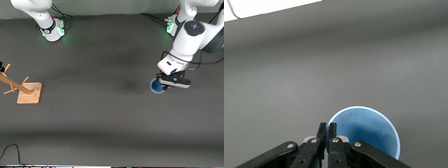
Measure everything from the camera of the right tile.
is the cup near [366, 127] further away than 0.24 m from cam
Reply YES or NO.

NO.

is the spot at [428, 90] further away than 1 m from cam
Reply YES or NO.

NO.

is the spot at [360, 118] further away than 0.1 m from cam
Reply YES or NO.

YES.

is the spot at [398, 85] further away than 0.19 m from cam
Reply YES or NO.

YES.

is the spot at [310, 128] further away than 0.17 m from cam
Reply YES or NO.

YES.

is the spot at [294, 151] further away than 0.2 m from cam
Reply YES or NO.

NO.

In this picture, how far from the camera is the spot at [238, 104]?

Approximately 0.430 m.

